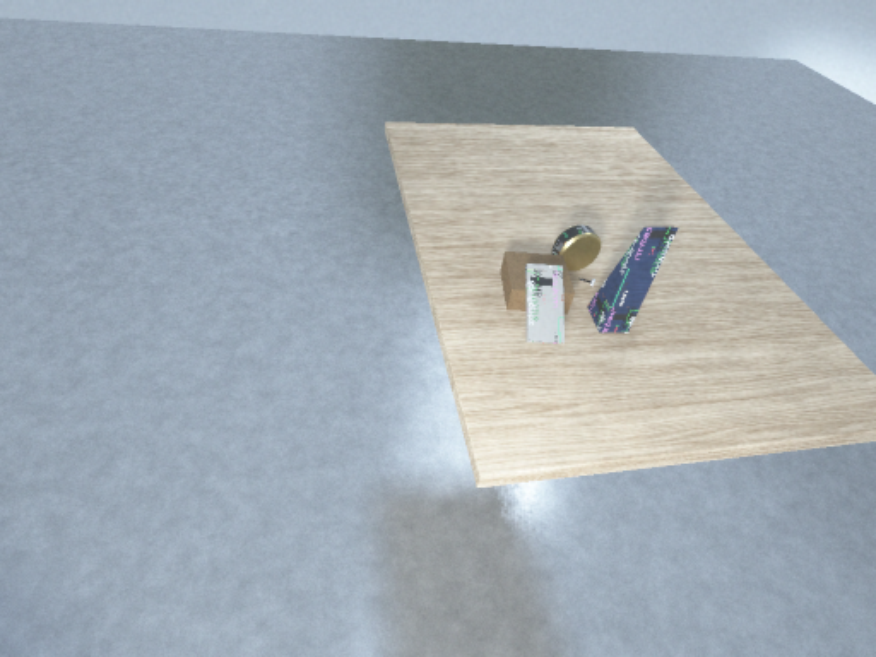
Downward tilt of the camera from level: 44 degrees
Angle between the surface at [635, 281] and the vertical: 0 degrees
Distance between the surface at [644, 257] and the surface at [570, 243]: 18.2 cm
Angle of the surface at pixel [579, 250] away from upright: 0 degrees
